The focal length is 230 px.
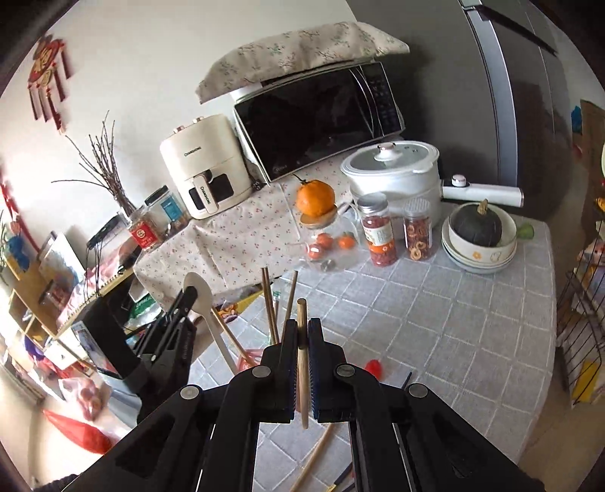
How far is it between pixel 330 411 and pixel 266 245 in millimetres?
694

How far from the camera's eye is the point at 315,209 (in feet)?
1.463

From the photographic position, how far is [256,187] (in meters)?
0.693

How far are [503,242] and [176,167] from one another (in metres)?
0.813

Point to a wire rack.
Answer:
(578, 302)

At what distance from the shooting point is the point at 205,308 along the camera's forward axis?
0.853 ft

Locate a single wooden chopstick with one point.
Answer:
[303,363]

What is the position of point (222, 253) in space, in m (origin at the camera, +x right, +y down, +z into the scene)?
(-0.262, -0.043, 0.716)

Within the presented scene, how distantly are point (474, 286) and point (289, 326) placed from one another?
395 millimetres

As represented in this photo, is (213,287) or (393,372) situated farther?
(213,287)

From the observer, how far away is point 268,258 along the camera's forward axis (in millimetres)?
747

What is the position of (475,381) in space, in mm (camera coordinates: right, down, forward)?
(246, 165, 236)

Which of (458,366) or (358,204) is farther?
(358,204)

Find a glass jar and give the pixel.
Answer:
[329,241]

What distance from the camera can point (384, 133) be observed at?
58.8 cm

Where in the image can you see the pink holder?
(250, 357)

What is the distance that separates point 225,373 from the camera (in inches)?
16.15

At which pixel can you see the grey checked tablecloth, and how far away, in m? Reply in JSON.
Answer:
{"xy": [435, 333], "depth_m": 0.322}

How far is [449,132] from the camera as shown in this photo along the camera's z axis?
564 millimetres

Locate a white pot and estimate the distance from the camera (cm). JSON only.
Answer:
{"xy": [393, 170], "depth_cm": 39.5}

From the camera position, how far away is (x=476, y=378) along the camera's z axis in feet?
0.780

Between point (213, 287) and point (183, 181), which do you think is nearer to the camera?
point (183, 181)

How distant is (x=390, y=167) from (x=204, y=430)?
1.619 feet
